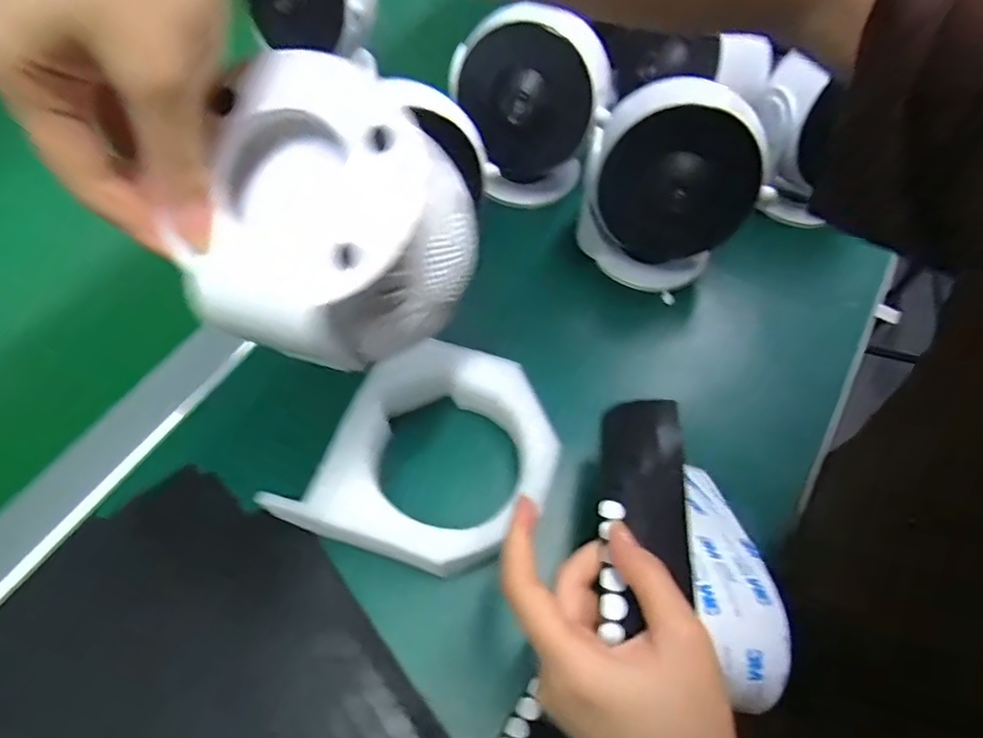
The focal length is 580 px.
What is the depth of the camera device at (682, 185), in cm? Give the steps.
Edge pixels: (671, 77), (671, 291)
Real size: about 14.1 cm
Size in the image = 291 - 77 = 214 px
Depth = focal length * real size / size in the image = 580 * 14.1 / 214 = 38.2 cm
